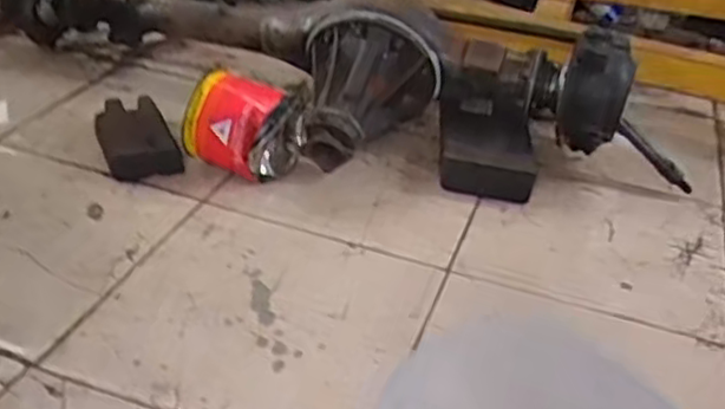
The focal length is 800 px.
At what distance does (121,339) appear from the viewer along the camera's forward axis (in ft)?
3.268

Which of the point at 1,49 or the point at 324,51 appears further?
the point at 1,49

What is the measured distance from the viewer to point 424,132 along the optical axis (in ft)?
5.126

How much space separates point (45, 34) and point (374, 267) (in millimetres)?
893

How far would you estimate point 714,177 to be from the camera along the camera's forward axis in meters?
1.478

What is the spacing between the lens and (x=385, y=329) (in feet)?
3.469

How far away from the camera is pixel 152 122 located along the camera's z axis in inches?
53.08

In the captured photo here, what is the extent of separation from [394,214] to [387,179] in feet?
0.407

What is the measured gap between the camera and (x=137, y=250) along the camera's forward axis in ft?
3.764

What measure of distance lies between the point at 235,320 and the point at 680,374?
0.586 meters

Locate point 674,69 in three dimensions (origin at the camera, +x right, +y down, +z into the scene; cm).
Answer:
(60.5, -26.2, 154.1)

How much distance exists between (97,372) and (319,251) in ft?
1.239

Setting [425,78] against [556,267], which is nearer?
[556,267]

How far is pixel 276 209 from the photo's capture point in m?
1.269

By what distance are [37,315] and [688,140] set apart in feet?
4.281

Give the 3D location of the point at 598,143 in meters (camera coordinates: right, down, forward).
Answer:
(0.428, -0.111, 1.446)

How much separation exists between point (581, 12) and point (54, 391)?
165.9cm

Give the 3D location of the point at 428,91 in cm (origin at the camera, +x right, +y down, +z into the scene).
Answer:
(12.2, -21.1, 148.7)

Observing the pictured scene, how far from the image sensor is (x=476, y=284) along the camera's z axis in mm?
1160

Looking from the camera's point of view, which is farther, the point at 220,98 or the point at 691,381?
the point at 220,98

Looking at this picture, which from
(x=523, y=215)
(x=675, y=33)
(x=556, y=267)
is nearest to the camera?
(x=556, y=267)

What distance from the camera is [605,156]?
146.0cm

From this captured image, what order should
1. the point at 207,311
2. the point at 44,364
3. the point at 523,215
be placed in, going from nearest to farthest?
1. the point at 44,364
2. the point at 207,311
3. the point at 523,215
